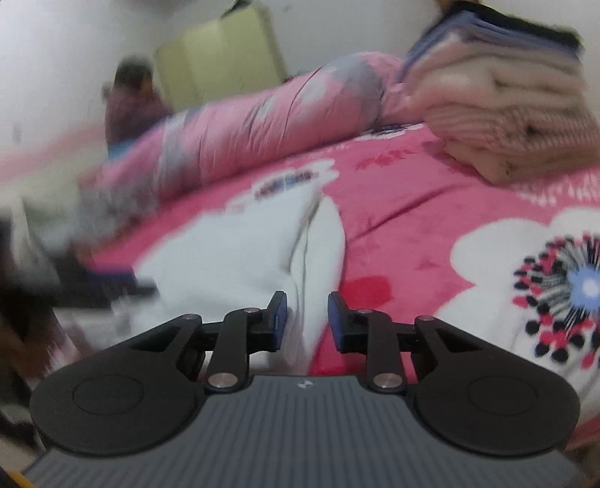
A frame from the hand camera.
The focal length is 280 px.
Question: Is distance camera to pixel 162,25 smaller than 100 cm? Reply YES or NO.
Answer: NO.

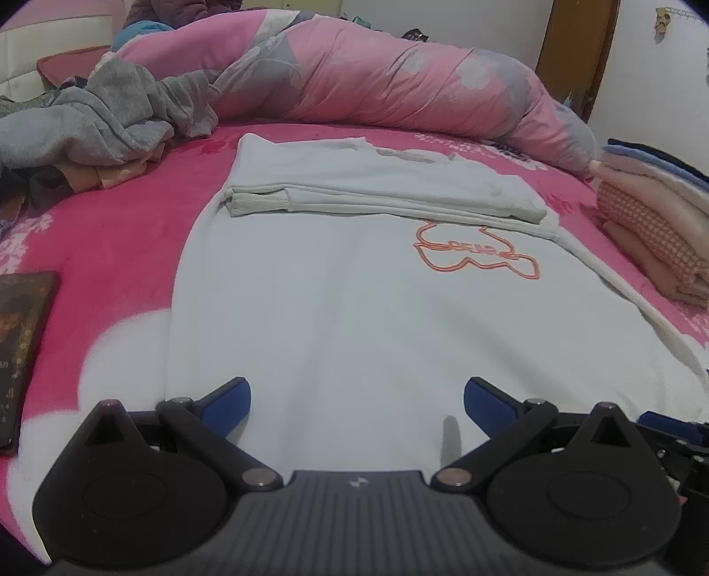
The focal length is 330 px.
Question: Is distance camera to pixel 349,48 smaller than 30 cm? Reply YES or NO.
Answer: NO.

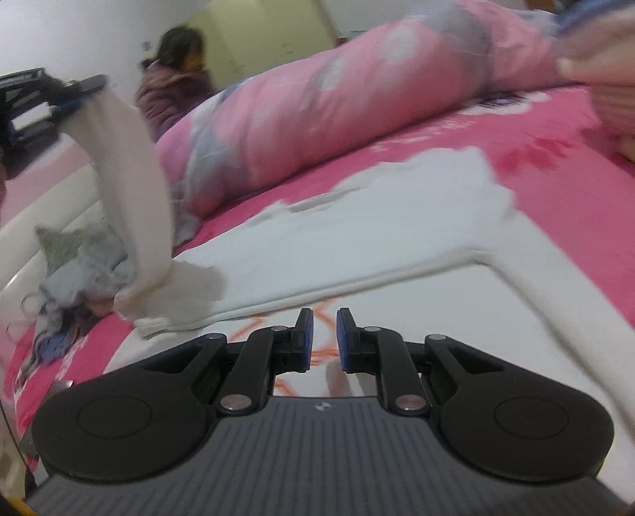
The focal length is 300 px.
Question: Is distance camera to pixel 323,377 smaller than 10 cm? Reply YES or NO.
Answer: NO.

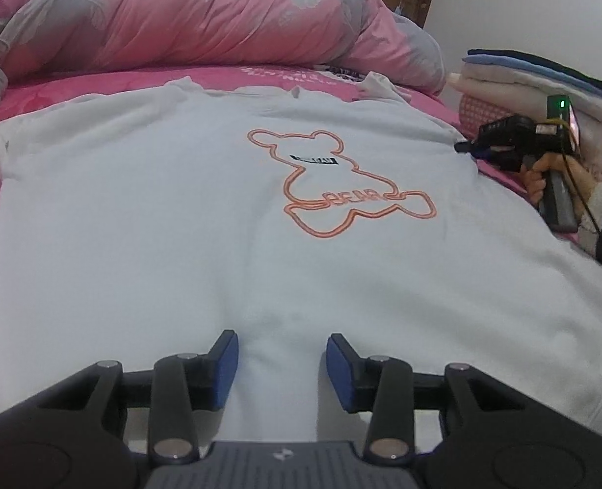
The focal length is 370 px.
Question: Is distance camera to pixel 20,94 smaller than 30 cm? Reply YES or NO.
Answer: NO.

